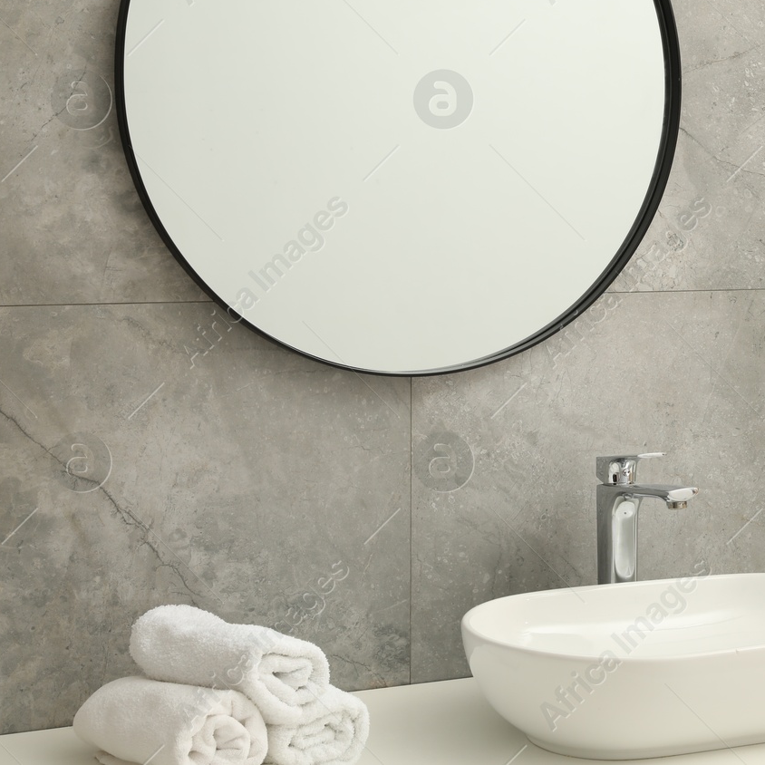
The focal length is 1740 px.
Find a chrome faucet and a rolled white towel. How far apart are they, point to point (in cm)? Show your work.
Chrome faucet: pixel (624, 513), depth ≈ 202.7 cm
Rolled white towel: pixel (231, 660), depth ≈ 172.6 cm
Gap in the image plane ≈ 40.4 cm
Depth gap = 202.7 − 172.6 = 30.1 cm
Total distance = √(gap in the image plane² + depth gap²) = √(40.4² + 30.1²) = 50.4 cm
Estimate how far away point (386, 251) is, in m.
2.00
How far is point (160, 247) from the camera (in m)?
1.94
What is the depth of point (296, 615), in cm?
199.4
